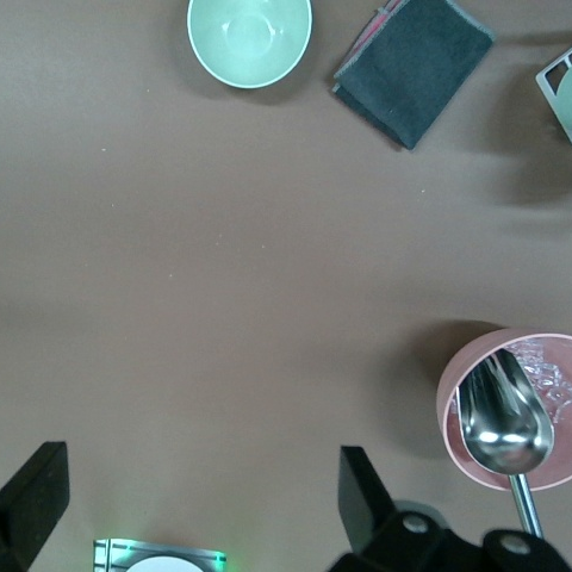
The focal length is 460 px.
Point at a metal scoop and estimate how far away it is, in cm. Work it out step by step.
Pixel: (509, 434)
Endpoints: (481, 465), (552, 425)
Size in the image = √((552 − 481)² + (465 − 425)²) = 81 px
Physical size ≈ 8.9 cm
Depth = focal length × physical size / size in the image = 460 × 8.9 / 81 = 50.5 cm
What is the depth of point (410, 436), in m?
0.62
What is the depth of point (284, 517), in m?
0.66
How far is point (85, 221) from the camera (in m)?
0.55
